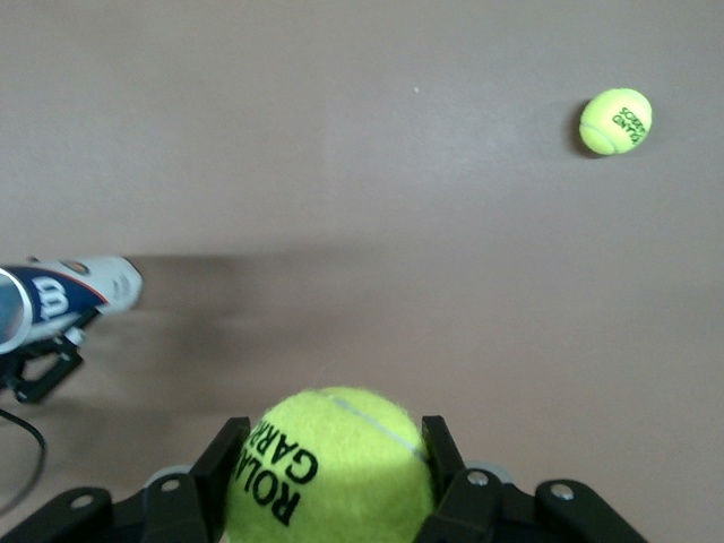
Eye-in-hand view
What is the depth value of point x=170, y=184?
Point x=170, y=184 sits about 0.550 m away.
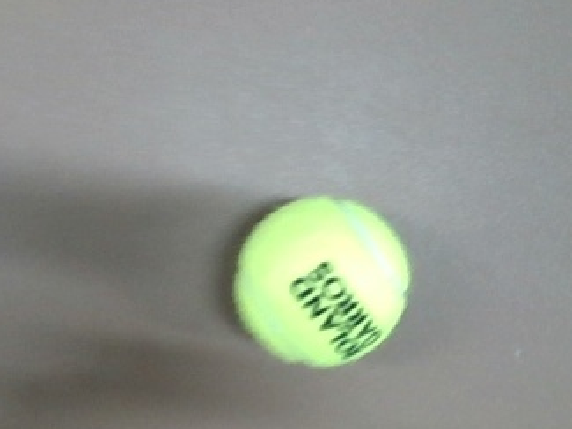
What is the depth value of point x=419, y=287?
Point x=419, y=287 sits about 0.319 m away.
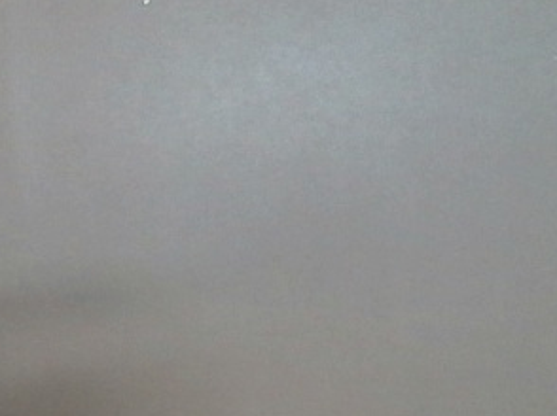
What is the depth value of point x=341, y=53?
Point x=341, y=53 sits about 0.598 m away.
